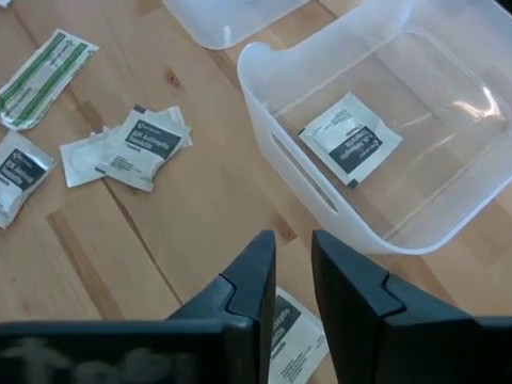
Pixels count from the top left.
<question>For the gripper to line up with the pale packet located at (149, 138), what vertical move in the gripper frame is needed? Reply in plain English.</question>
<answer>About 0.3cm up.</answer>
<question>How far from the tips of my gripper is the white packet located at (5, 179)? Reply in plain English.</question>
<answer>23.4cm from the fingertips.</answer>
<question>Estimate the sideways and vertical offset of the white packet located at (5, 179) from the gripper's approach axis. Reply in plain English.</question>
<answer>To line the gripper up with the white packet located at (5, 179) in its own frame, it should move 19.3cm left and 2.1cm down.</answer>
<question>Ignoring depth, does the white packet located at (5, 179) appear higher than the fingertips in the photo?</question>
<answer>Yes.</answer>
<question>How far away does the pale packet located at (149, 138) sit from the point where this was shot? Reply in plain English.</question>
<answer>The pale packet located at (149, 138) sits about 25.0cm away.</answer>
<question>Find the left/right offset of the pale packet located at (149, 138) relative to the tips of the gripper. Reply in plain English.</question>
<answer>9.6cm left, more or less.</answer>
